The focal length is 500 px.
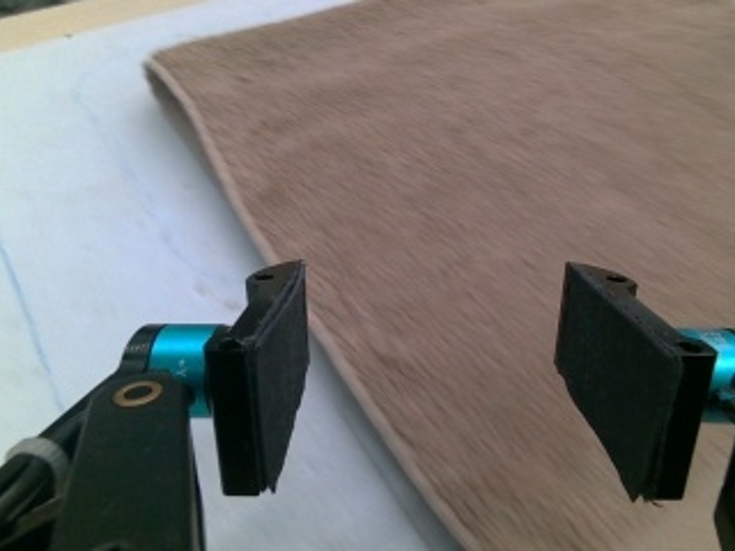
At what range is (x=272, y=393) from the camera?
0.079 m

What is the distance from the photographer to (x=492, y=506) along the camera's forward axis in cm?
14.2

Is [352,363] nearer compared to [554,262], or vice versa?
[352,363]

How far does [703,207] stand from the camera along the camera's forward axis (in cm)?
21.6

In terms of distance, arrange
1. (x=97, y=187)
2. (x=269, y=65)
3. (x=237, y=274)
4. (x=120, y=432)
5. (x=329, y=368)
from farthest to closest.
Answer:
(x=269, y=65) > (x=97, y=187) > (x=237, y=274) > (x=329, y=368) > (x=120, y=432)

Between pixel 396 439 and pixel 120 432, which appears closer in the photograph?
pixel 120 432

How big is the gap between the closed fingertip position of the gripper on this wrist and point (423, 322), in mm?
66

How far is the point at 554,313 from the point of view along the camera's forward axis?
182 millimetres

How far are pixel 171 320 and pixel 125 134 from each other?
0.108 m

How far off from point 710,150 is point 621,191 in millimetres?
61

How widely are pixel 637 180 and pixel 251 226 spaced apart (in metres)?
0.176

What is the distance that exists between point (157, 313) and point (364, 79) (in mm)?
162

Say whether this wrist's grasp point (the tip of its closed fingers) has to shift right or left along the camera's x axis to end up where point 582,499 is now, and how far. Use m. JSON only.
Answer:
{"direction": "right", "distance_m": 0.049}

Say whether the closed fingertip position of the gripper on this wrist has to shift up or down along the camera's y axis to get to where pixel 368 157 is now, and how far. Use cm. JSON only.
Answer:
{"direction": "up", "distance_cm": 6.2}

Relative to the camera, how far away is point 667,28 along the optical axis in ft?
0.966

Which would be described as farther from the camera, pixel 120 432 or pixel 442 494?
pixel 442 494

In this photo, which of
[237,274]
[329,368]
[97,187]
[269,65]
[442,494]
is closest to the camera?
[442,494]

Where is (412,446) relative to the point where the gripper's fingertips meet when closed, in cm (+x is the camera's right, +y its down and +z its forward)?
(0.0, 4.5, 3.9)

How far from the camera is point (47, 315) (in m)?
0.176

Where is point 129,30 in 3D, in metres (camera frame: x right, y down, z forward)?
(-0.134, -0.138, 0.285)

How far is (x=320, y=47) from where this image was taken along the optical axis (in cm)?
27.5

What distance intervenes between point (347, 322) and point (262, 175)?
3.23 inches

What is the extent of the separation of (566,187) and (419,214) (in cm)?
7.1

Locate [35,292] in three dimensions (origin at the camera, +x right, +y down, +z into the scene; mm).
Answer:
(-118, 6, 181)

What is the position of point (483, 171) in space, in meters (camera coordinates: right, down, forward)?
(0.053, -0.048, 0.227)

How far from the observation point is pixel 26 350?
168mm

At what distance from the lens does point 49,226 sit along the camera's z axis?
0.199 meters
